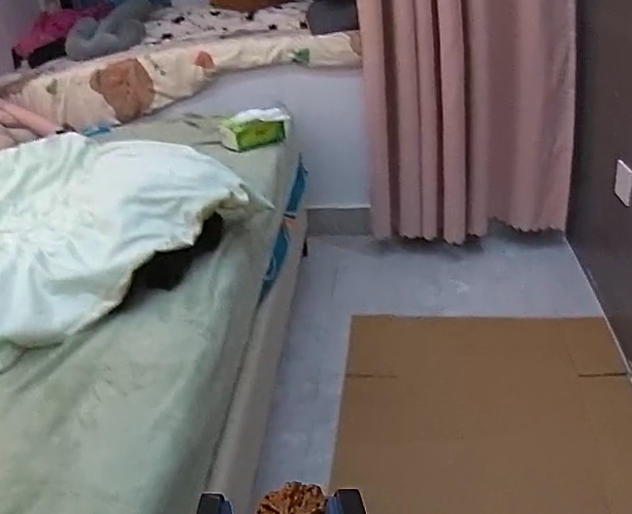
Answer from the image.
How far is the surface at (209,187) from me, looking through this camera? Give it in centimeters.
93.7 centimeters
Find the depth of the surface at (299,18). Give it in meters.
2.007 meters
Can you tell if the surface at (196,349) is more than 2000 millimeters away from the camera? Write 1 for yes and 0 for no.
0
